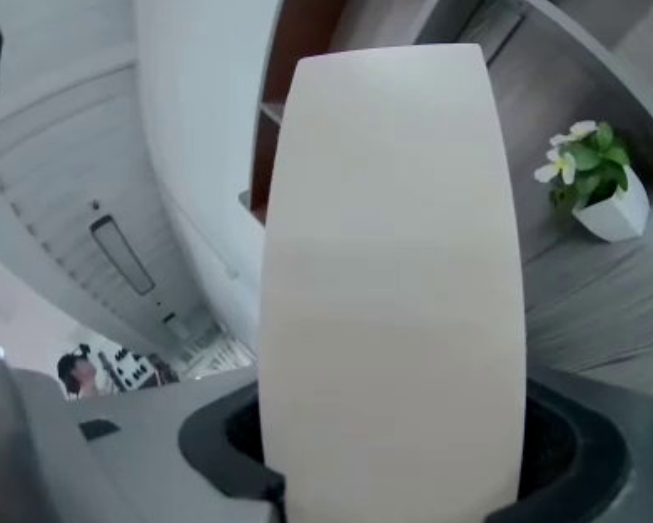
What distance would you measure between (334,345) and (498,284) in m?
0.04

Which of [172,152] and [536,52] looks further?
[172,152]

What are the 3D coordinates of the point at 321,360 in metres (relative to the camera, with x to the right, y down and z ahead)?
(-0.002, 0.026, 0.066)

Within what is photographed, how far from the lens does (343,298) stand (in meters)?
0.07

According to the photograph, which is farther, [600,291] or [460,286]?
[600,291]

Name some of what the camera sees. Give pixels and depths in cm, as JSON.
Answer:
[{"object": "panel", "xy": [386, 276], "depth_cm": 6.3}]

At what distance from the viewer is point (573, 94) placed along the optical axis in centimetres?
17.3

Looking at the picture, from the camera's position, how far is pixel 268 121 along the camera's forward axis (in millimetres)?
448

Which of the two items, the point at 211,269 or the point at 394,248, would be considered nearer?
the point at 394,248

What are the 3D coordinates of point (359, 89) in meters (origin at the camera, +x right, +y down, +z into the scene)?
(0.009, -0.058, 0.074)

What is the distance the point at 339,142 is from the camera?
7.3 cm

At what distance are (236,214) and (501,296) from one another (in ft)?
3.96

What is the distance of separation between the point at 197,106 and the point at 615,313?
4.123 ft

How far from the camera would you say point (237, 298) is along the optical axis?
217.4cm

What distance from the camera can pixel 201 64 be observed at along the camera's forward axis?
71.7 cm

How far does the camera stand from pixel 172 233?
2790 millimetres

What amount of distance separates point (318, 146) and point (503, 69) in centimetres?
34.2

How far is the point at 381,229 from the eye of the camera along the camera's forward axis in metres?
0.07
